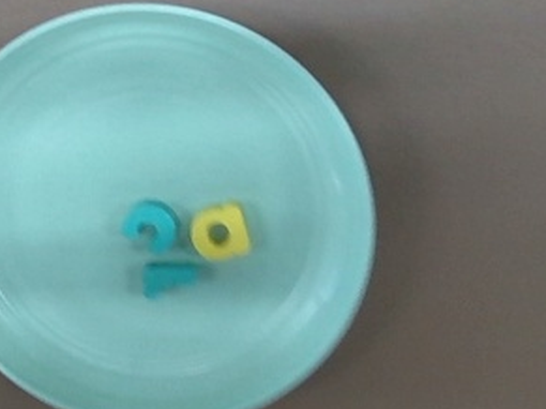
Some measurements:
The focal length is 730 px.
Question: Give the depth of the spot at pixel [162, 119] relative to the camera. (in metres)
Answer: 0.322 m

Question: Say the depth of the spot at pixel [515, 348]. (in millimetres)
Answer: 372 mm

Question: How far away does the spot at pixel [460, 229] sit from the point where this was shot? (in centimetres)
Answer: 35.2 cm

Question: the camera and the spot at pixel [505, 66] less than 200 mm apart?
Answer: no

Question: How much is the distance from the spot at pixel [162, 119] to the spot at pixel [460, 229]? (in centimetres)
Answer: 14.6 cm

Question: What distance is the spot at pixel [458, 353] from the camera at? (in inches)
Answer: 14.6 in

